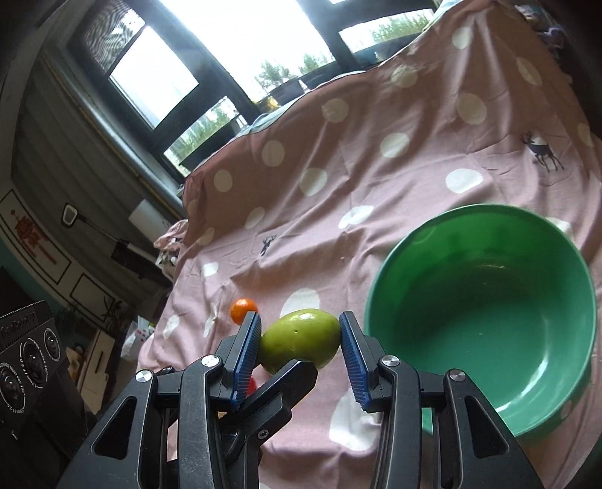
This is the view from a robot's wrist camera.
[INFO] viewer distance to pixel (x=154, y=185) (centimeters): 108.7
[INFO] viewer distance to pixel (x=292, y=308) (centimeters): 34.3
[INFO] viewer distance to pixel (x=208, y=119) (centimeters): 112.1
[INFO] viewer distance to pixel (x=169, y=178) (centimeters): 128.6
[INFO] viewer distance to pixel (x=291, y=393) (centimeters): 8.6
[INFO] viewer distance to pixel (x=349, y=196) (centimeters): 43.8
